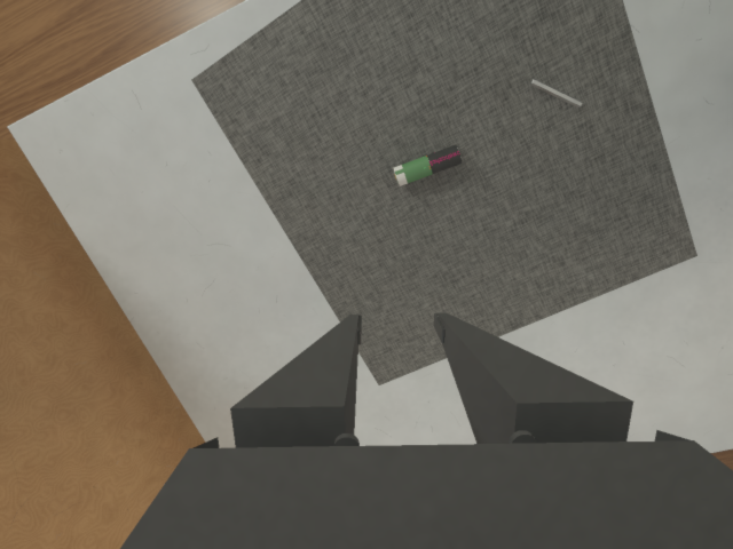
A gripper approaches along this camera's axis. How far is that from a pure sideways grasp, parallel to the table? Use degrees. 71 degrees
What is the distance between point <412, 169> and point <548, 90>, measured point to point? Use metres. 0.154 m
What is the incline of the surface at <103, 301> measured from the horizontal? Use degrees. 90 degrees
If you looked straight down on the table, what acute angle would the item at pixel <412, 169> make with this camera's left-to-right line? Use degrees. 20 degrees
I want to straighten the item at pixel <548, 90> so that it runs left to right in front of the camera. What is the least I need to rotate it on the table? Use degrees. 23 degrees
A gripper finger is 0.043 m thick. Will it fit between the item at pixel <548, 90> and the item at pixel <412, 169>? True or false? True
